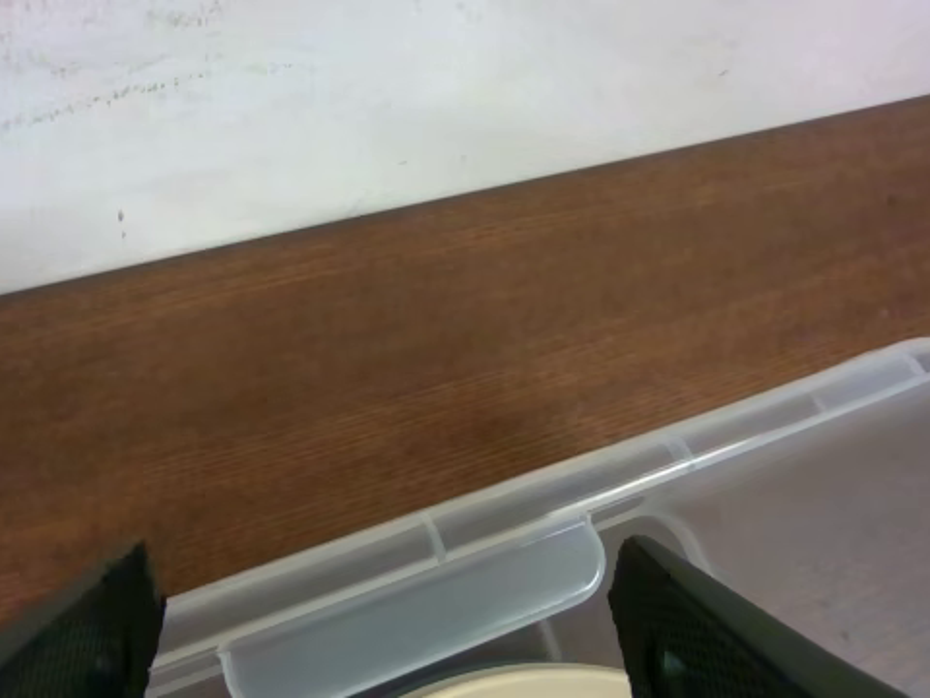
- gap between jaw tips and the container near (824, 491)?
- Around 24.6 centimetres, I'd say.
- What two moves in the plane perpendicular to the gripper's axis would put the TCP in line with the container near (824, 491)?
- Shift 18.1 centimetres right and 9.5 centimetres down.
